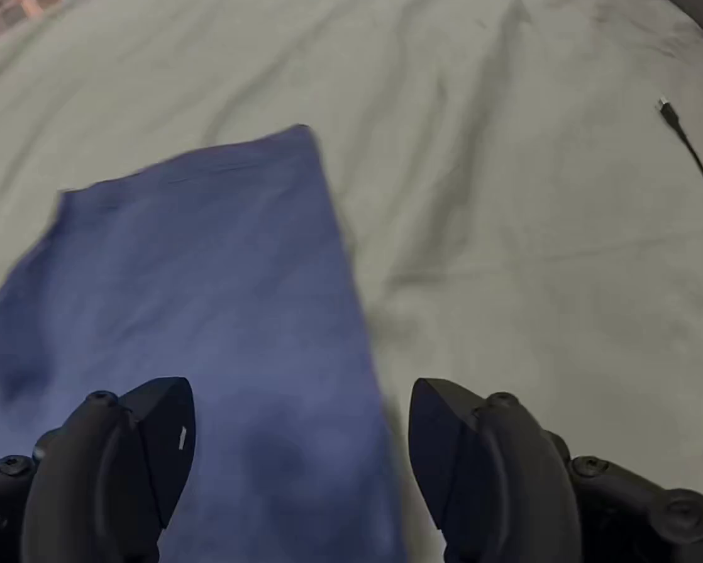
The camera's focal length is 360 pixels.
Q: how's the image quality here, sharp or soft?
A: It's rather soft and dimly lit, with the fabric looking a bit blurry.
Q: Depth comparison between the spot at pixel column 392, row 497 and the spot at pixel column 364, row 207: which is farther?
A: The spot at pixel column 364, row 207
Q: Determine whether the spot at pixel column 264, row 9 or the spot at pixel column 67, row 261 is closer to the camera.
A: The spot at pixel column 67, row 261
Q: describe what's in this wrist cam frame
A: A blue piece of fabric lies on a wrinkled grey-green sheet below two black gripper fingers, with the end of a black cable at the right edge.
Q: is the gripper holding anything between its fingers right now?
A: No, the fingers are open with nothing clamped between them.
